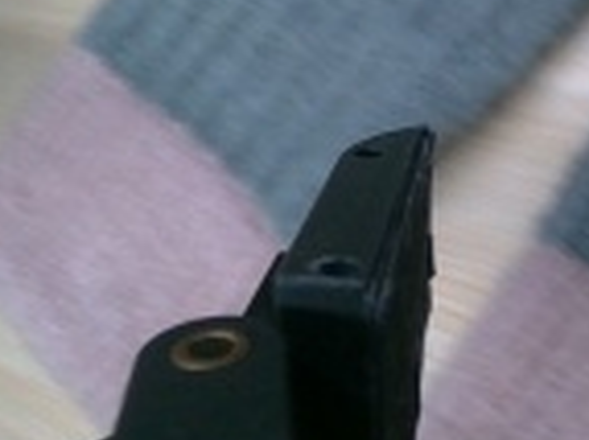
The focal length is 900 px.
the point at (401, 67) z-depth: 6.5 inches
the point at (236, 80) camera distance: 7.2 inches
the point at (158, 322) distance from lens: 7.0 inches
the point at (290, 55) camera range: 7.0 inches
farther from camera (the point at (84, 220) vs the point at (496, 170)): the point at (84, 220)
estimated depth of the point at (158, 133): 7.5 inches
